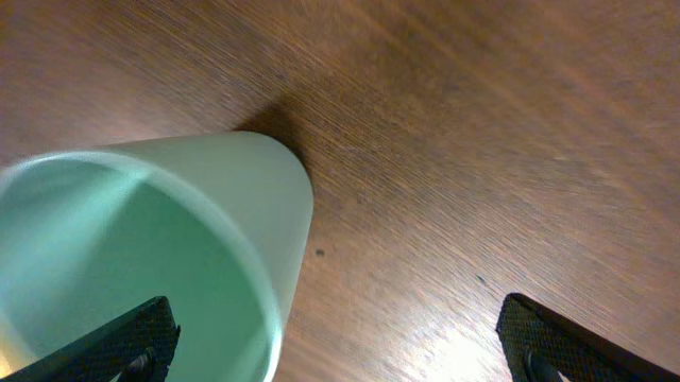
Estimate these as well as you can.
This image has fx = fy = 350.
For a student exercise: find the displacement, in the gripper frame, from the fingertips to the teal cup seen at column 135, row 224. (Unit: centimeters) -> left: 7.8, up: 0.3, forward: 4.2
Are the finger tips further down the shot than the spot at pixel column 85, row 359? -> no
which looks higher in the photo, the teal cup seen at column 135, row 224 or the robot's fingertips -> the teal cup seen at column 135, row 224
